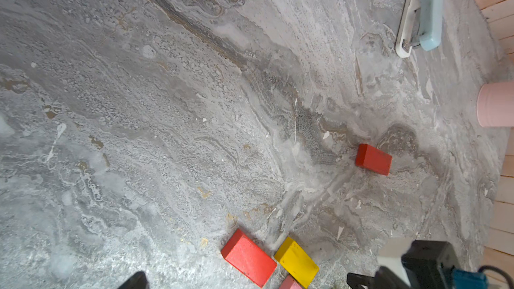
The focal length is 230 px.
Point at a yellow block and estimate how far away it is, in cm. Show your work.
Position in the image: (290, 255)
Edge pixels: (288, 271), (306, 253)
Apparent span = √((306 - 288)² + (271 - 253)²) = 25 px
True span ≈ 2.9 cm
Depth = focal length × true span / apparent span = 230 × 2.9 / 25 = 26.7 cm
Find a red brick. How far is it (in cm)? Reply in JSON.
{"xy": [243, 253], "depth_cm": 23.4}
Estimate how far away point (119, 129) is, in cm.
18.8
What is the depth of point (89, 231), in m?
0.18
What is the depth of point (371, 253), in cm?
35.3
